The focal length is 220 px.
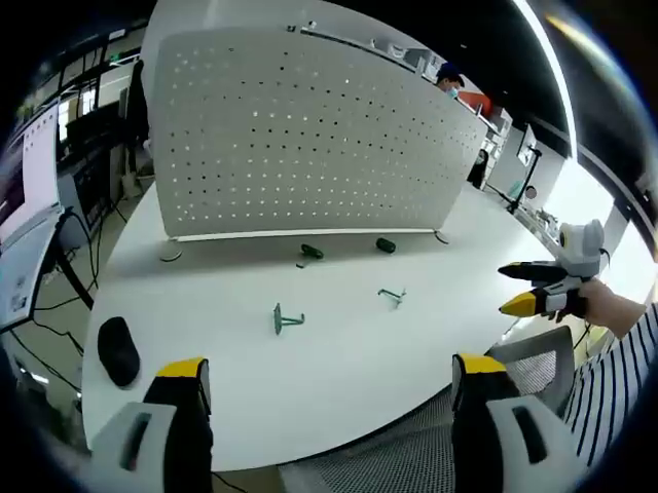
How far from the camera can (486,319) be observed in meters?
0.375

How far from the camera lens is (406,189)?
1.511ft

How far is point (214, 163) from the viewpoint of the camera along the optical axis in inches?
11.18

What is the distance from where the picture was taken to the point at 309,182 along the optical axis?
372 mm

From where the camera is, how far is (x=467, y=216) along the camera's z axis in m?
0.856

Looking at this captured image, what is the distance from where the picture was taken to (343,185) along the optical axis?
0.400 meters

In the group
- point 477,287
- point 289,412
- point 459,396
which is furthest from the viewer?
point 477,287

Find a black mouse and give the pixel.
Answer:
(118, 349)

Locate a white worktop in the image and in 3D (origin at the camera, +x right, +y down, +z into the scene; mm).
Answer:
(308,359), at (-27, 131, 254)

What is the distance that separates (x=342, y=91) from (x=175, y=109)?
10.16 inches

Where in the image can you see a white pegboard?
[308, 134]

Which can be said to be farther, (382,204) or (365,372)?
(382,204)

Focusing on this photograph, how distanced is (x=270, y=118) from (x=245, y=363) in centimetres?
34.0

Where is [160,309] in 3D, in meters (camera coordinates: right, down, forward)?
(-0.248, 0.077, 0.240)

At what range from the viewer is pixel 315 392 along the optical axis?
0.222 metres

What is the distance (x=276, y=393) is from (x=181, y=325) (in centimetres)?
15.8

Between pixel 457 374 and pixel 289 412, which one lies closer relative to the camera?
pixel 457 374

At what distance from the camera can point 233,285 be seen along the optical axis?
313 millimetres

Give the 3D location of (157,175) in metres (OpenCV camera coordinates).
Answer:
(-0.278, -0.132, 0.250)

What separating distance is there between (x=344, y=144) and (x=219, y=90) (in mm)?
227
